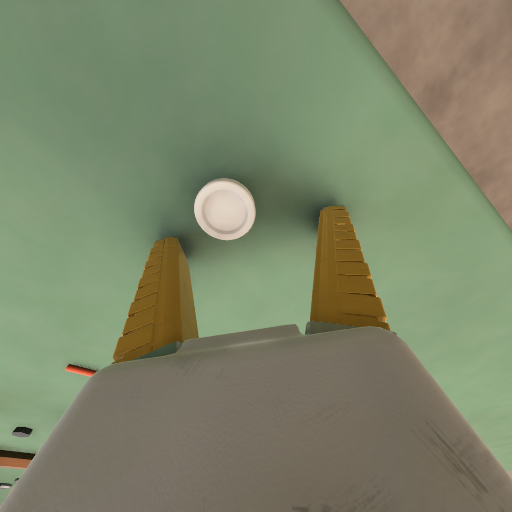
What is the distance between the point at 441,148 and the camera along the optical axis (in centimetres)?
14.1

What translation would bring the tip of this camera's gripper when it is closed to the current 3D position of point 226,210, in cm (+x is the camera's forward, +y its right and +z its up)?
(-4.3, -1.4, 1.2)

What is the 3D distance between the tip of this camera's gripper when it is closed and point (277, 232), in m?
0.025

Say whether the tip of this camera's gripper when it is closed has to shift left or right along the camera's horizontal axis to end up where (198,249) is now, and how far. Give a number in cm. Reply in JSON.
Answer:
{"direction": "left", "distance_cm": 4.8}

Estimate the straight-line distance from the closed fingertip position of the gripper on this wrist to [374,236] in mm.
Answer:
116

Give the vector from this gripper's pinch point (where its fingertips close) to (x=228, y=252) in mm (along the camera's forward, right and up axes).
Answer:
(12, -21, -15)

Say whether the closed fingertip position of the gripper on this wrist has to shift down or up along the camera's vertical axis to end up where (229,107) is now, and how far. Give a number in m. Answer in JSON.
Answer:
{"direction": "up", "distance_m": 0.079}

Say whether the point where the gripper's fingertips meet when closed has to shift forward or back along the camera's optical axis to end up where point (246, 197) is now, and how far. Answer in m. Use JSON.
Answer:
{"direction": "back", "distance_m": 0.049}

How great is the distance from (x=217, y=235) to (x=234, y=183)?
1.45 inches

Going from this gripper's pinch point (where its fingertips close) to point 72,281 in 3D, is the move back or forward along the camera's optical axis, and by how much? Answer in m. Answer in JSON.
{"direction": "forward", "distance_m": 0.023}

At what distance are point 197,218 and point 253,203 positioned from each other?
0.038 metres

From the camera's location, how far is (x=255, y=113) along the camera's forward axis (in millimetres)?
125

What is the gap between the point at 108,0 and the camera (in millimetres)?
98

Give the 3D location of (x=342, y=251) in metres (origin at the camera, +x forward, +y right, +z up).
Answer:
(0.094, 0.043, 0.002)

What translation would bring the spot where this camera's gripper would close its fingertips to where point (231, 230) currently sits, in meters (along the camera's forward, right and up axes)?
(-0.036, -0.012, 0.000)

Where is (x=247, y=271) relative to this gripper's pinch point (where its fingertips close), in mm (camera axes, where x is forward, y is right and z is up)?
(24, -3, -34)

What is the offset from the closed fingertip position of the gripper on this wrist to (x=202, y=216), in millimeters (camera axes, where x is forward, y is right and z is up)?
(-43, -30, 8)

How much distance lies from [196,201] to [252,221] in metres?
0.038

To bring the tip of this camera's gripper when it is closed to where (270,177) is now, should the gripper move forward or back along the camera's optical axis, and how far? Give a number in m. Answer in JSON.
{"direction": "back", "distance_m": 0.021}

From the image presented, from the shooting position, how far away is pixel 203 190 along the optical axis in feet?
0.379
